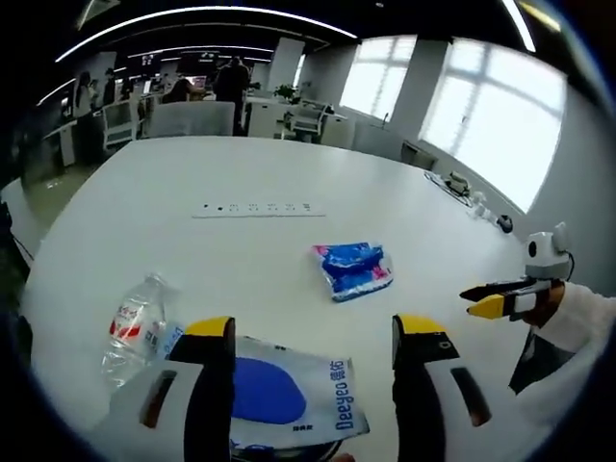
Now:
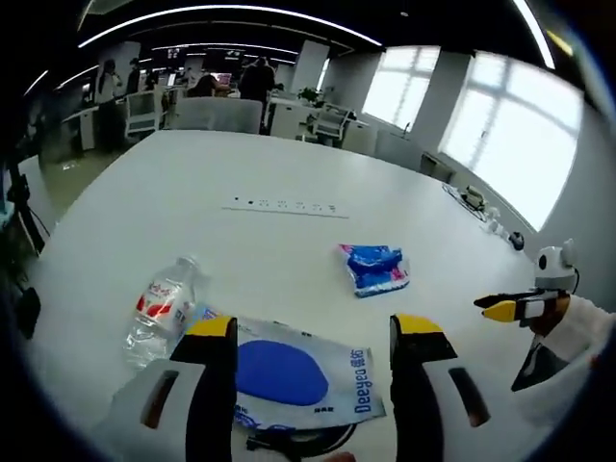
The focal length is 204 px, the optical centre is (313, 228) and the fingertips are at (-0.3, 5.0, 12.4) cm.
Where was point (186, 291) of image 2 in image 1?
[155, 309]
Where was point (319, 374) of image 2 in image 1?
[295, 391]
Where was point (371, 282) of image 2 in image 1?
[349, 284]
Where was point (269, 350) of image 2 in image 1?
[242, 368]
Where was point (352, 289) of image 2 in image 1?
[329, 294]
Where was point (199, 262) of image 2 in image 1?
[166, 279]
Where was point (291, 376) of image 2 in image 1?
[266, 394]
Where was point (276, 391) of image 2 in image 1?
[252, 410]
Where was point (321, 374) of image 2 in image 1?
[298, 391]
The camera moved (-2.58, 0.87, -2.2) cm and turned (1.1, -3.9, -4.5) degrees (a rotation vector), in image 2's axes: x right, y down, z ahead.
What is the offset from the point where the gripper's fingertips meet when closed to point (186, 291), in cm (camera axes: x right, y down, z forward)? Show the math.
Match in image 1: (155, 309)
Lens distortion: too large to triangulate
Estimated depth ≈ 19.1 cm
Right of the camera ≈ -14.5 cm
Down from the camera ≈ 7.1 cm
Offset = (right, down, depth) - fingertips = (-14.5, 7.1, 19.1) - (-0.3, 5.0, 12.4) = (-14.2, 2.1, 6.7) cm
Would closing now pinch that exact spot? no
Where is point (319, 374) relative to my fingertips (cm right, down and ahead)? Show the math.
Match in image 1: (295, 391)
Lens distortion: too large to triangulate
Estimated depth ≈ 17.4 cm
Right of the camera ≈ 0.5 cm
Down from the camera ≈ 15.4 cm
Offset = (right, down, depth) - fingertips = (0.5, 15.4, 17.4) - (-0.3, 5.0, 12.4) = (0.8, 10.4, 5.0) cm
Would closing now pinch that exact spot? no
